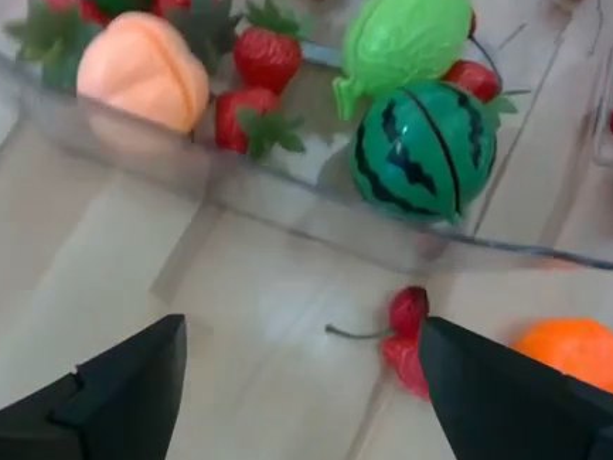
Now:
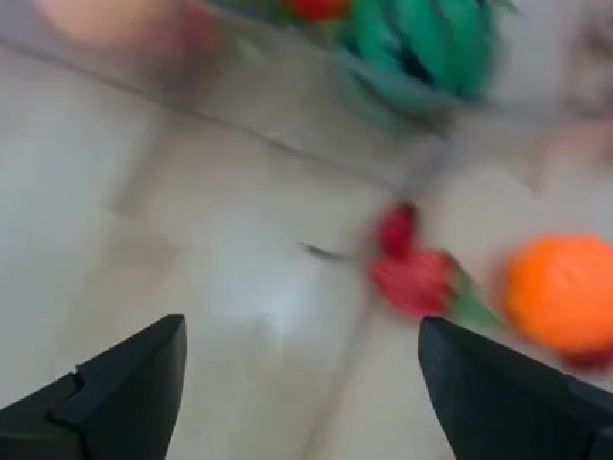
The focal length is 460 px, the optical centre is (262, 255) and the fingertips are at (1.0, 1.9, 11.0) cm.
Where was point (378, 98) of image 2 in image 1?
[389, 196]
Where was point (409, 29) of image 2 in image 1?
[410, 143]
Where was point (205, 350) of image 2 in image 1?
[231, 414]
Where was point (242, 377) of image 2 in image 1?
[265, 441]
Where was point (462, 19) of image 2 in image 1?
[456, 134]
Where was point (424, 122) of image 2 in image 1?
[433, 213]
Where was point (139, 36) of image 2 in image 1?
[180, 142]
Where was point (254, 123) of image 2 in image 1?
[281, 218]
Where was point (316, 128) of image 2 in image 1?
[335, 217]
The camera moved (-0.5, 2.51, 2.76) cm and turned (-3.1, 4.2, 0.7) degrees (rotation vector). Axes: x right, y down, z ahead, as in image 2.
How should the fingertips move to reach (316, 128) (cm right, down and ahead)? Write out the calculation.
Match in image 1: (335, 217)
Lens distortion: small
Corrected for the turn = (335, 217) rotated by (3.1, -4.2, -0.7) degrees = (300, 192)
Shift in y = 192 - 128 = 64 px
Pixels from centre = 192 - 255 = -63 px
Depth = (focal length * move down - pixels from centre * move ahead) / shift = (460 * 2.51 - (-63) * 2.76) / 64 = (1154.6 - (-173.88)) / 64 = 1328.48 / 64 = 20.8 cm
Right of the camera = (x - centre x) * depth / focal length = (316 - 262) * 20.8 / 460 = 2.4 cm
Down from the camera = (y - centre y) * depth / focal length = (128 - 255) * 20.8 / 460 = -5.7 cm
From the fingertips = (right, down, depth) - fingertips = (2.4, -5.7, 20.8) - (1.0, 1.9, 11.0) = (1.4, -7.6, 9.8) cm
Between the fingers? no
